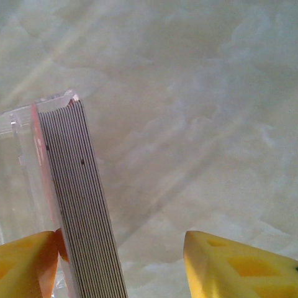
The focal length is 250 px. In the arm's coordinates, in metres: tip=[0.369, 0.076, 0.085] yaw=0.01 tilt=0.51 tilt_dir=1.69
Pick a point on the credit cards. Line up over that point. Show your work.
Credit cards: at (79, 205)
Where the gripper would land: (122, 242)
Offset right in the image ≈ -0.016 m
Offset up in the image ≈ 0.014 m
Image right, in the arm's axes = (cos(yaw), sin(yaw)) = (cos(0.01), sin(0.01)) = (1.000, 0.010)
Image up, in the arm's axes = (-sin(yaw), cos(yaw)) = (-0.010, 1.000)
Move = offset right * image right + offset up * image up = -0.016 * (1.000, 0.010) + 0.014 * (-0.010, 1.000) = (-0.016, 0.014) m
Target = tip + move = (0.369, 0.076) + (-0.016, 0.014) = (0.353, 0.090) m
Distance to move = sqrt((-0.016)^2 + 0.014^2) = 0.021 m
Lined up before moving (within 0.02 m)? 0.021 >= 0.02, so no
